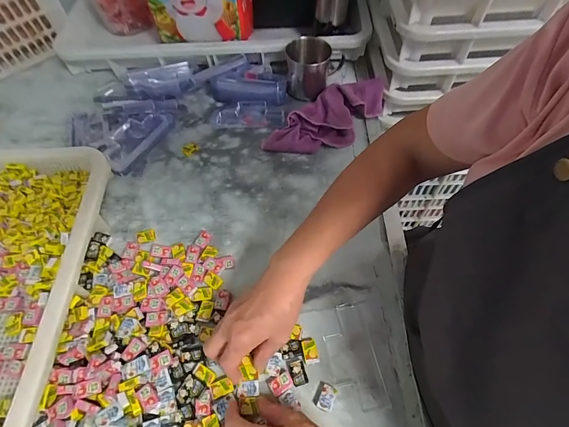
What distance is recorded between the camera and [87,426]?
35.6 centimetres

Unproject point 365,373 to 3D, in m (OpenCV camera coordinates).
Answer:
(0.097, 0.191, 0.396)

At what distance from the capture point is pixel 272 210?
518 millimetres

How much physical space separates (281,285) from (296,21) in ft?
2.14

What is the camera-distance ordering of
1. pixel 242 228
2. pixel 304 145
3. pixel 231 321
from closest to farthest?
pixel 231 321
pixel 242 228
pixel 304 145

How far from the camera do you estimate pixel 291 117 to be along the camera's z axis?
582 millimetres

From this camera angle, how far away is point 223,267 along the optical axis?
459mm

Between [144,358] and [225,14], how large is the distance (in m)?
0.64

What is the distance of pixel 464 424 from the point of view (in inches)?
10.09

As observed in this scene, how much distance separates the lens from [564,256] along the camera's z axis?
21.0 cm

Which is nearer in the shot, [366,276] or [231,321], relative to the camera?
[231,321]

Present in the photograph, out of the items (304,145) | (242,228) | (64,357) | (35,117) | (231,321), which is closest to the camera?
(231,321)

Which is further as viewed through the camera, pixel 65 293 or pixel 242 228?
pixel 242 228

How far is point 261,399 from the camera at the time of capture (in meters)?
0.37

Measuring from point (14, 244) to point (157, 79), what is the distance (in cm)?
38.4

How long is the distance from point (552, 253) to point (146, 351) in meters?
0.41

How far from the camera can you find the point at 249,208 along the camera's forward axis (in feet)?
1.70

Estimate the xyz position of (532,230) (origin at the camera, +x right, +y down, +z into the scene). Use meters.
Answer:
(0.173, 0.012, 0.231)

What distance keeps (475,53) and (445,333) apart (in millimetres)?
472

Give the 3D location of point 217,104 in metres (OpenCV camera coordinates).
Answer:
(-0.132, -0.216, 0.654)

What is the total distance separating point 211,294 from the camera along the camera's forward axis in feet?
1.46

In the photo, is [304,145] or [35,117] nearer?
[304,145]

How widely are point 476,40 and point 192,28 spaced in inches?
21.23
